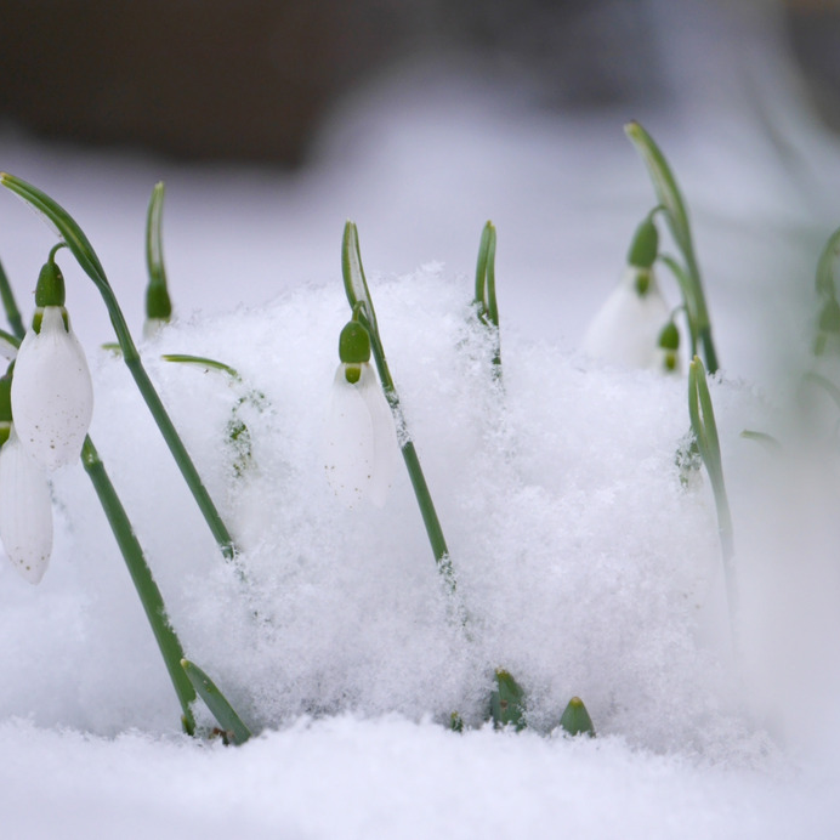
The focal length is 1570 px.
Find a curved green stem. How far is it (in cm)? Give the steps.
Position in the image: (128, 346)
Opposite edges: (3, 172), (233, 555)
Size in the image = √((233 − 3)² + (555 − 172)²) = 447 px
True size ≈ 6.1 cm
Distance from the camera = focal length × true size / size in the image = 1570 × 6.1 / 447 = 21.4 cm
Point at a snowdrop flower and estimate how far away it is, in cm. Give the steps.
Position in the image: (52, 380)
Opposite edges: (50, 260), (52, 469)
Size in the image = √((52 − 50)² + (469 − 260)²) = 209 px
True size ≈ 2.8 cm
Distance from the camera = focal length × true size / size in the image = 1570 × 2.8 / 209 = 21.0 cm
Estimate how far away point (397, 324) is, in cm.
24.4
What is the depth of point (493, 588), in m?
0.233
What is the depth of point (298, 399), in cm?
23.8
